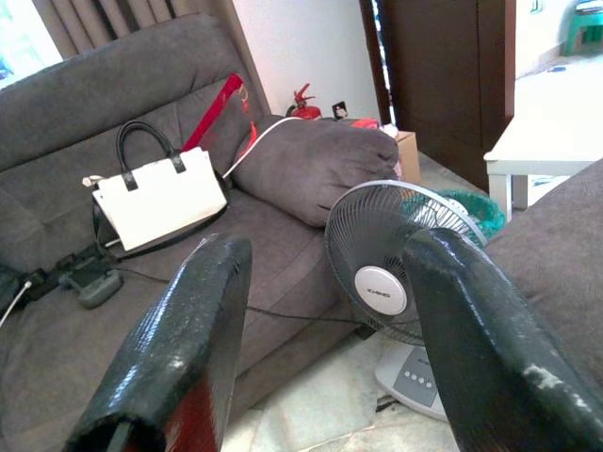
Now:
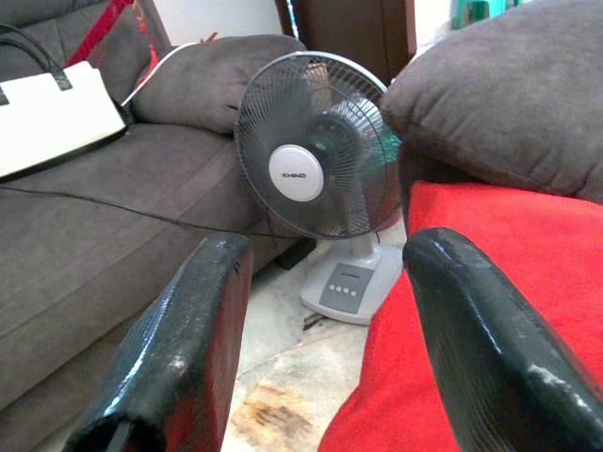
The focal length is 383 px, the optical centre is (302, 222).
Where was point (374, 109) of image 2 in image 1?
hidden
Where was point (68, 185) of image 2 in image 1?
hidden
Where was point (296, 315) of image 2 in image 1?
[369, 394]
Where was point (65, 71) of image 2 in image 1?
[181, 155]
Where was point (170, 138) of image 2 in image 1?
[265, 226]
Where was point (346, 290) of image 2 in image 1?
[421, 380]
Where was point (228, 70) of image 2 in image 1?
[321, 170]
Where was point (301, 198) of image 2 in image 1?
[382, 312]
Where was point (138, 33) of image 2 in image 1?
[242, 111]
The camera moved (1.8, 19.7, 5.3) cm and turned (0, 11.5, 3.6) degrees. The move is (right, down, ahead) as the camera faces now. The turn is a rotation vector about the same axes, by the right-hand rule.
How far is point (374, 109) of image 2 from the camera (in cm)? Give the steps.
Same point in image 1: hidden, so can't triangulate
Depth ≈ 58.2 cm
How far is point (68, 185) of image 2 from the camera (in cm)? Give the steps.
Same point in image 1: hidden, so can't triangulate
Depth ≈ 70.0 cm
